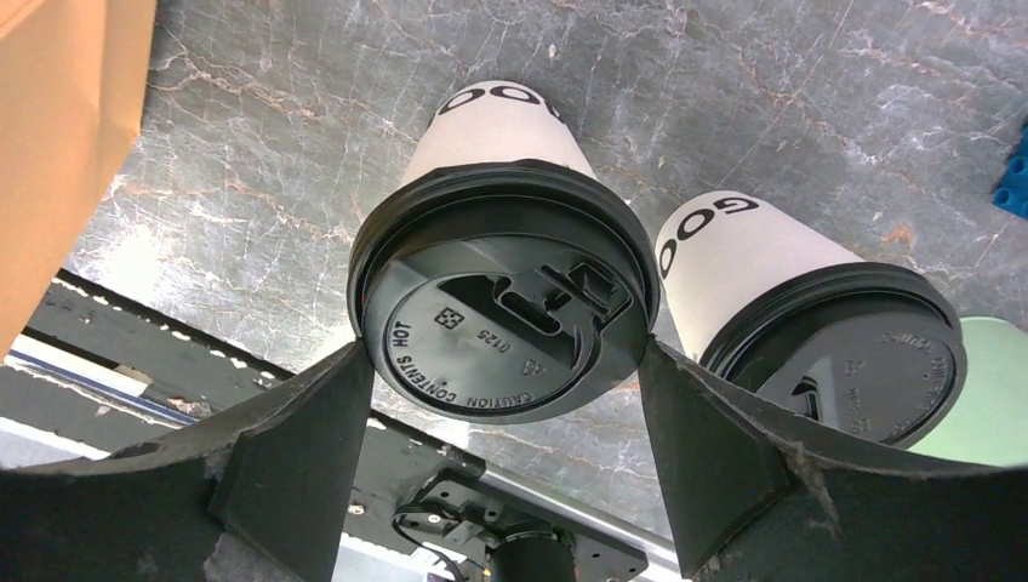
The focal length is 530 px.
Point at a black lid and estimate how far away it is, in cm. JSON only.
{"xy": [504, 290], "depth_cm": 12.4}
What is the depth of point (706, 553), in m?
0.10
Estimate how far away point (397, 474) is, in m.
0.36
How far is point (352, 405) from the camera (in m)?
0.13
